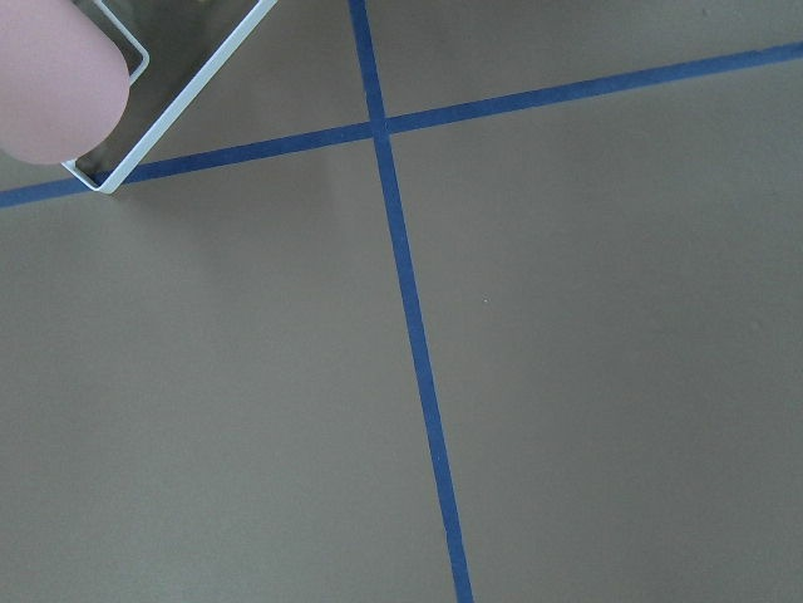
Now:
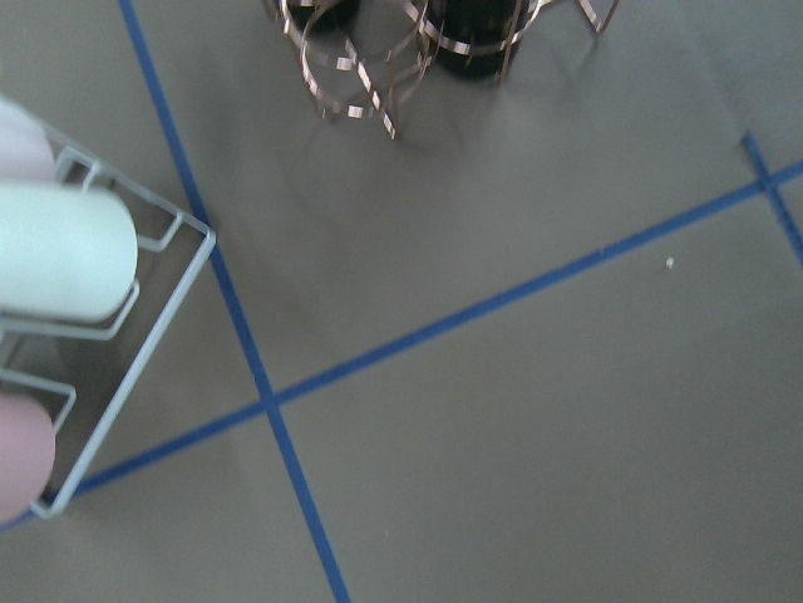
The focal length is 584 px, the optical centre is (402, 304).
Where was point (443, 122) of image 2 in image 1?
out of view
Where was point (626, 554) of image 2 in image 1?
[740, 388]
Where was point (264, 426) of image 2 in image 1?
[368, 152]
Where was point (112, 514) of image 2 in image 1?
[170, 214]
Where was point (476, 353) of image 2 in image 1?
[635, 127]
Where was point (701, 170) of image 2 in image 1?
out of view
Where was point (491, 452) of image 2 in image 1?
[622, 244]
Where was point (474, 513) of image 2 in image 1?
[586, 306]
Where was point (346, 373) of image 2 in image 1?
[478, 114]
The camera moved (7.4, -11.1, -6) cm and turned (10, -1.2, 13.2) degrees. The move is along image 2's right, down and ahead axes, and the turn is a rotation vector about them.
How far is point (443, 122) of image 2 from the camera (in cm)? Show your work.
In image 1: out of view, so can't triangulate
Depth ≈ 45.1 cm
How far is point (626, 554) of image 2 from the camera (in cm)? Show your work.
In image 1: (740, 388)
Lens distortion: small
With the camera's turn undone = (740, 388) rotated by (-10, 1.2, -13.2) degrees = (789, 411)
Parallax in x = 789 - 626 = 163 px
Pixels from centre = 789 - 402 = 387 px
Depth = (focal length * move right - pixels from centre * move ahead) / parallax = (584 * 7.4 - 387 * (-6)) / 163 = (4321.6 - (-2322)) / 163 = 6643.6 / 163 = 40.8 cm
